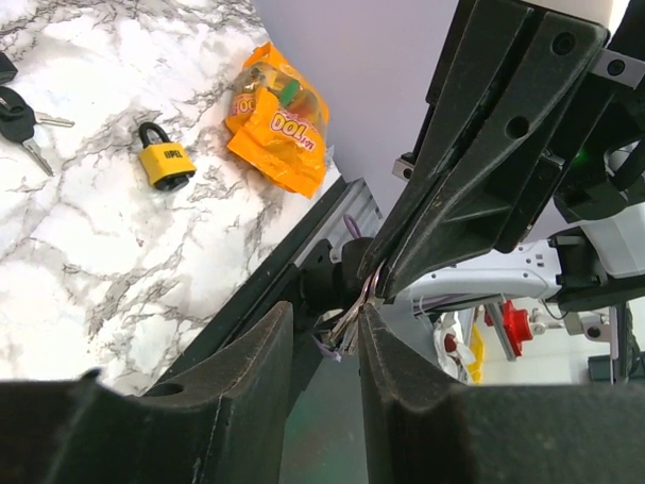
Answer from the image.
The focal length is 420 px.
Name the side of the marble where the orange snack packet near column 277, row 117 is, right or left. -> right
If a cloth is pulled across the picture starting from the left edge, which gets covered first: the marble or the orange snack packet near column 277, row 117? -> the marble
